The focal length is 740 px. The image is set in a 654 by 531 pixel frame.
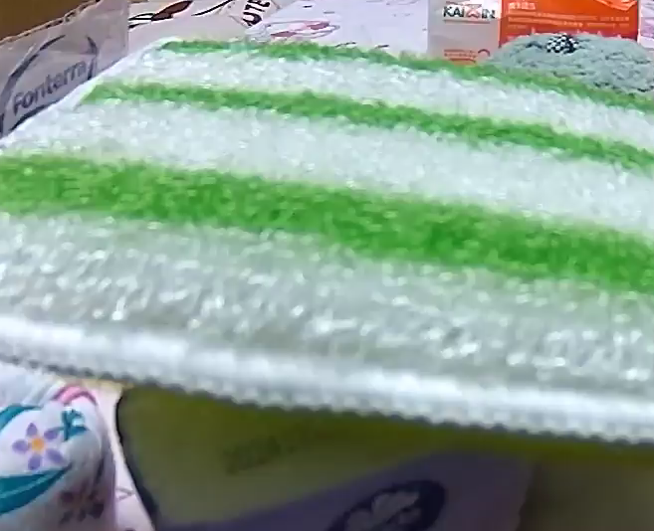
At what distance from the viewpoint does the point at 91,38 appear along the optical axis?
0.660ft

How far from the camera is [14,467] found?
123 millimetres

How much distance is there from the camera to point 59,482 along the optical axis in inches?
4.93

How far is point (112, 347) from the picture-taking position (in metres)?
0.060

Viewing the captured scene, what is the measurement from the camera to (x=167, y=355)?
0.060 m

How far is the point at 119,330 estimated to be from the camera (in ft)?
0.203

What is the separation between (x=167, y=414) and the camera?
0.086 meters

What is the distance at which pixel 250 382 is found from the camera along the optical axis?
0.059 m
